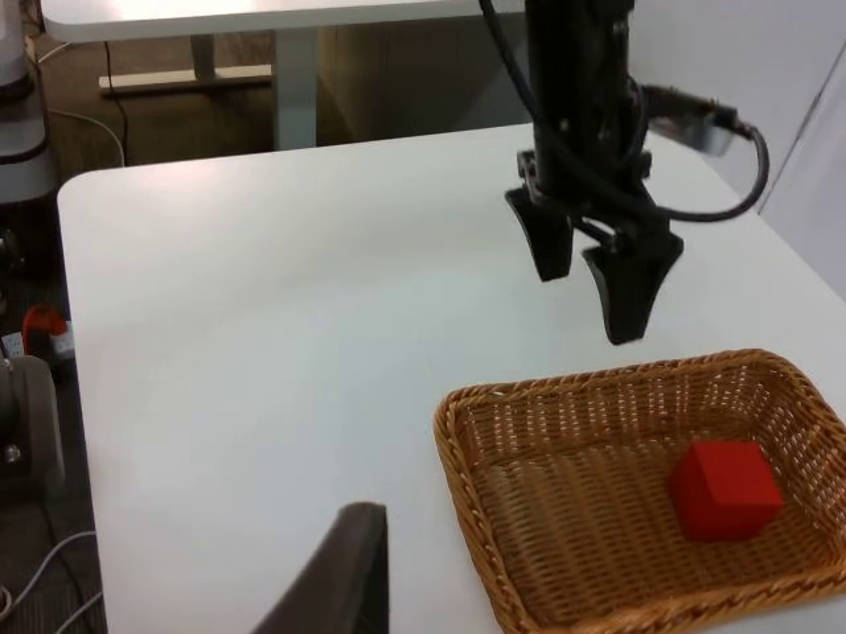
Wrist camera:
the red cube breadth: 7.2 centimetres.
direct distance the red cube at <723, 489>–the basket at <559, 462>: 11.7 centimetres.
